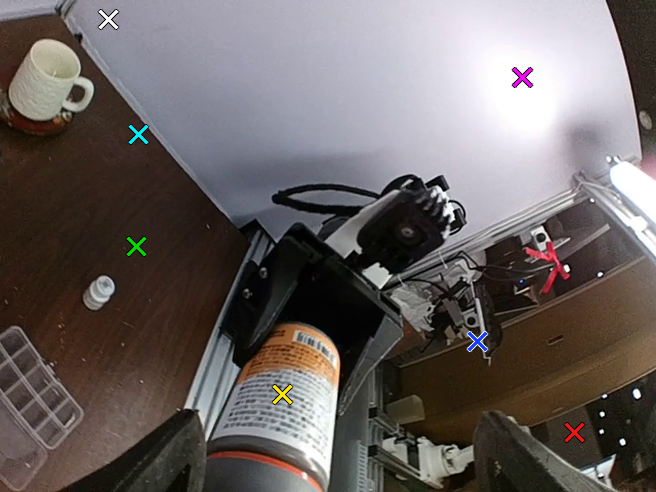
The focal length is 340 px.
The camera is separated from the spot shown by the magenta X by 551 mm.
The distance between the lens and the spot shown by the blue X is 2942 mm.
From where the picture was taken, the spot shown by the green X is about 476 mm away.
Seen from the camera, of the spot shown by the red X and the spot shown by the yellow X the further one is the spot shown by the red X.
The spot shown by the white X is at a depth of 508 mm.
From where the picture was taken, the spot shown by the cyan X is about 567 mm away.
